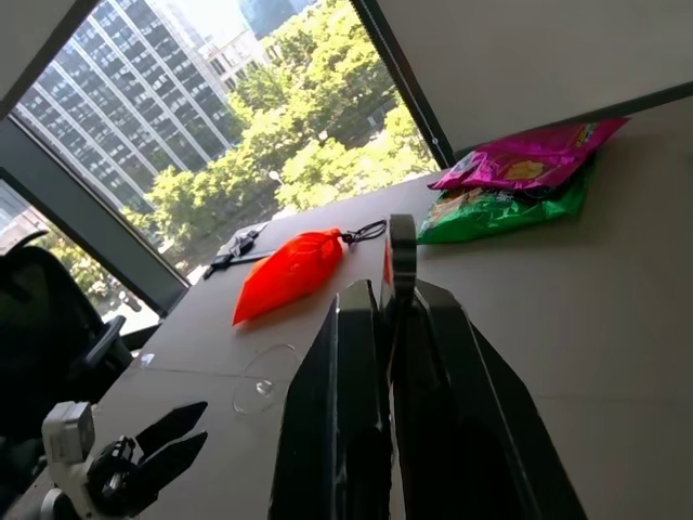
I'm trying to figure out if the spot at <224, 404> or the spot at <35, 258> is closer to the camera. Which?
The spot at <224, 404>.
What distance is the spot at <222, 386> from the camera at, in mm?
583 mm.
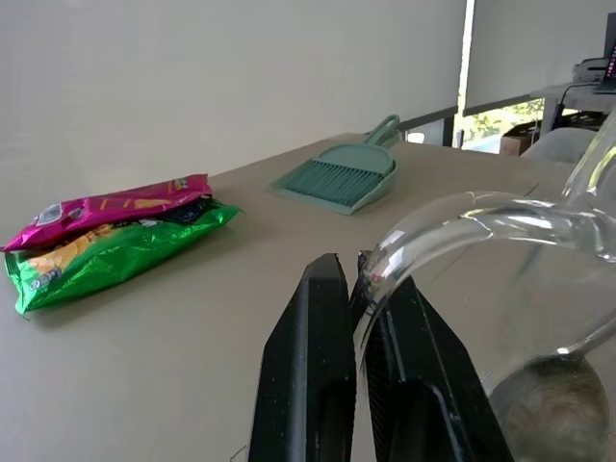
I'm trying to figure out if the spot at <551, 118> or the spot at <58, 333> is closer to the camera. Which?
The spot at <58, 333>.
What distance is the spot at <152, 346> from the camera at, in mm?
260 mm.
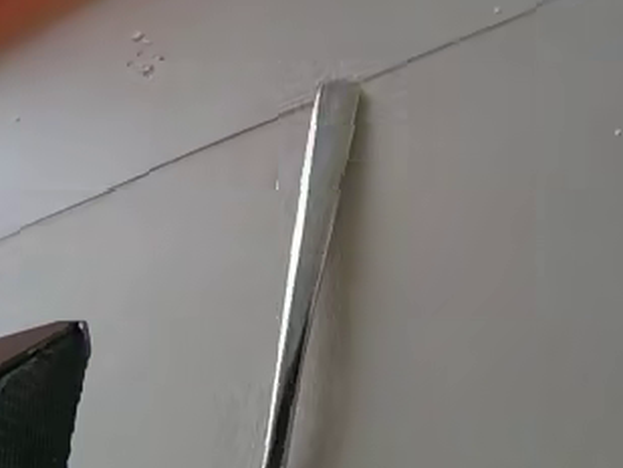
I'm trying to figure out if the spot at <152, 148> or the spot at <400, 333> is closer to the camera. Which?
The spot at <400, 333>.
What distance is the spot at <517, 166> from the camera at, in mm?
216 mm.
